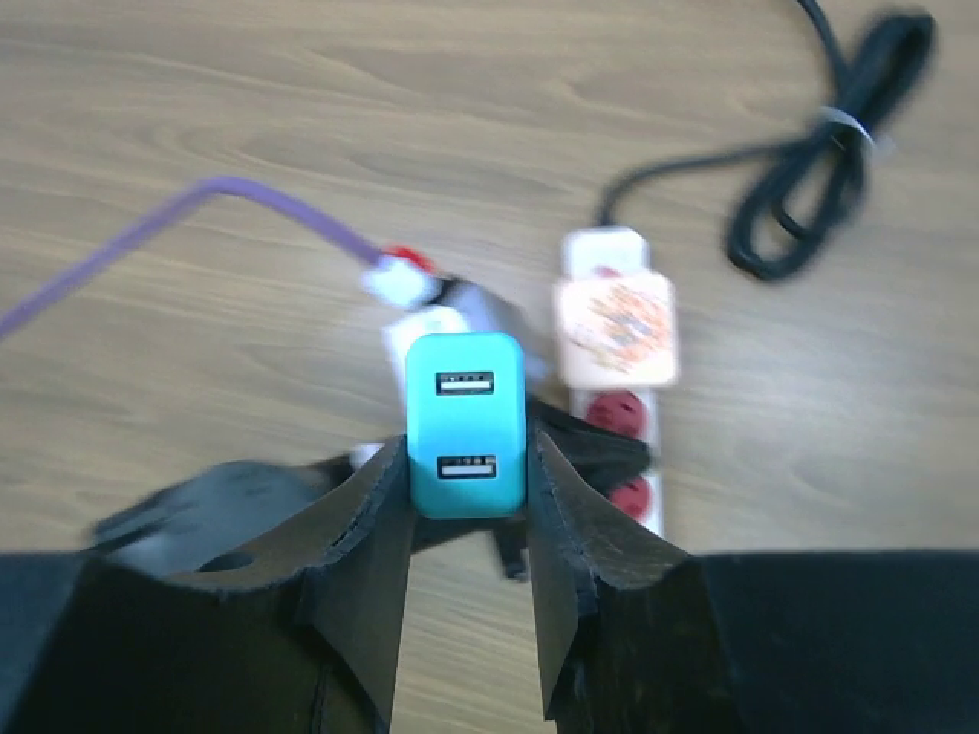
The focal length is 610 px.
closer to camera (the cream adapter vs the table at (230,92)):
The cream adapter.
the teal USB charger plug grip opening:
2.6 centimetres.
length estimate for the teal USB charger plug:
4.0 centimetres.
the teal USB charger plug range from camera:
13.0 centimetres.
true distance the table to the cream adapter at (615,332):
33.8 centimetres.
